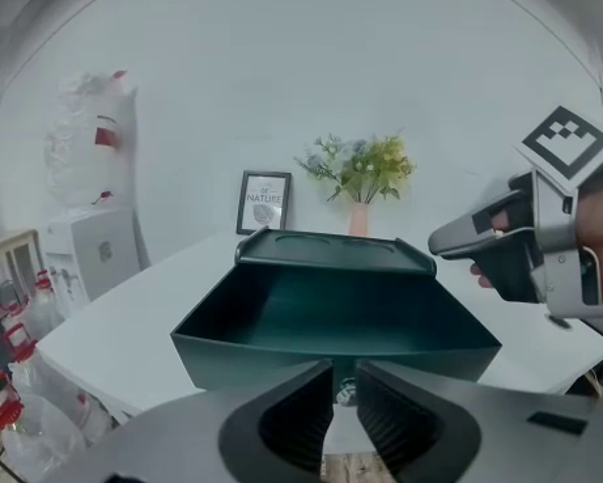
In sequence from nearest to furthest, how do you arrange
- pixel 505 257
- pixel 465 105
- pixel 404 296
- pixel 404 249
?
pixel 505 257
pixel 404 296
pixel 404 249
pixel 465 105

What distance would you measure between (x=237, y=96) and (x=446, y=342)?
0.810 meters

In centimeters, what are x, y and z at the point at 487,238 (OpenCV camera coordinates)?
(15.1, -0.7, 12.0)

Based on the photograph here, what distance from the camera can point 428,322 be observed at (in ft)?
0.616

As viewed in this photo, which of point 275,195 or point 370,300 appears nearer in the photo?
point 370,300

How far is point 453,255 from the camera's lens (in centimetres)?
16.8

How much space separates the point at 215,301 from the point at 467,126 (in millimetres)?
879

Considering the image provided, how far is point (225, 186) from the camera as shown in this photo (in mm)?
657

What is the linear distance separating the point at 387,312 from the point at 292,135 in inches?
22.93

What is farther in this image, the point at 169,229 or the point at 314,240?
the point at 169,229

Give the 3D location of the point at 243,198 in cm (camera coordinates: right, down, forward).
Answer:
(-18.3, -13.7, 62.8)

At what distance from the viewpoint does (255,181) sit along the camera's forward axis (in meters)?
0.629

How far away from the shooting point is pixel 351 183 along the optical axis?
512 mm

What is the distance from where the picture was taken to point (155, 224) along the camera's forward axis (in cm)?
71.6

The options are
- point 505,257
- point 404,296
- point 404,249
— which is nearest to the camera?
point 505,257

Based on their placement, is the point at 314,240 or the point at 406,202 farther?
the point at 406,202

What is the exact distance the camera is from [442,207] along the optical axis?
0.594 meters

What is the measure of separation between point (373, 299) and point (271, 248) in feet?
0.486

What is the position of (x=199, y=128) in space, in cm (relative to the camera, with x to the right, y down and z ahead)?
(-35.4, -38.4, 62.1)

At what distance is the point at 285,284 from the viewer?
0.238 metres

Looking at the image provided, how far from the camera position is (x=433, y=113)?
1.712 ft

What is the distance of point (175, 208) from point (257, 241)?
0.591m

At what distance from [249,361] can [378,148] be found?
483 millimetres
